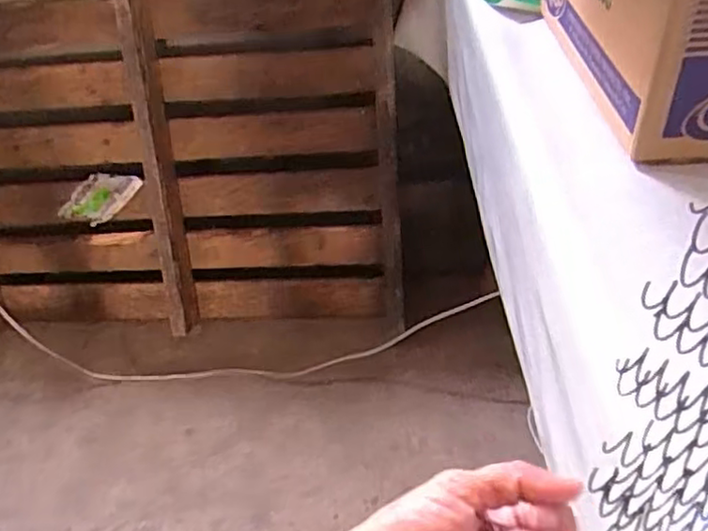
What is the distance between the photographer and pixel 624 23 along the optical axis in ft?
1.583

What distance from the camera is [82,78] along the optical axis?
127.2cm

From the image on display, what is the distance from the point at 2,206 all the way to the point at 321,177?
716 mm

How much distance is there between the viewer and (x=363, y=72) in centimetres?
121.4

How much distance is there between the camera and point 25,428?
1340 millimetres

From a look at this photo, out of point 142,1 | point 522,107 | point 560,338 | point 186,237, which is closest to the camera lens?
point 560,338

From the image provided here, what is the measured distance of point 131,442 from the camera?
50.00 inches

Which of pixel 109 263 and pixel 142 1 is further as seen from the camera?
pixel 109 263

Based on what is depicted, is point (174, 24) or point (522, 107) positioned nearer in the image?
point (522, 107)

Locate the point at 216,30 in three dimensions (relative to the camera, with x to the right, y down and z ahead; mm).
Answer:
(-264, -452, 1208)

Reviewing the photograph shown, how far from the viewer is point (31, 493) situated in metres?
1.184

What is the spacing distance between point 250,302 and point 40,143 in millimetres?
563

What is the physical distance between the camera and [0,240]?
1453mm

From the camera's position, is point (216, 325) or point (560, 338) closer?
point (560, 338)

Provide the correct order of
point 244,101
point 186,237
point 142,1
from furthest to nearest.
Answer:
point 186,237, point 244,101, point 142,1

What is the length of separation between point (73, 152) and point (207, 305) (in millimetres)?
439

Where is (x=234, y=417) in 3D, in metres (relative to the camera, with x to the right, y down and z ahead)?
(-0.234, 0.291, 1.298)

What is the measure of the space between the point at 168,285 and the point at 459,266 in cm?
63.8

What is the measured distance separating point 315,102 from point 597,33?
0.789 m

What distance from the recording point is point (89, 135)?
1.324 meters

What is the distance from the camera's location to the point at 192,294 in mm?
1455

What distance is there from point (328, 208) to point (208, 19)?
450 millimetres

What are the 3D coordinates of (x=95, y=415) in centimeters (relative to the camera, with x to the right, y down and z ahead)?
(-52.6, 30.1, 134.3)
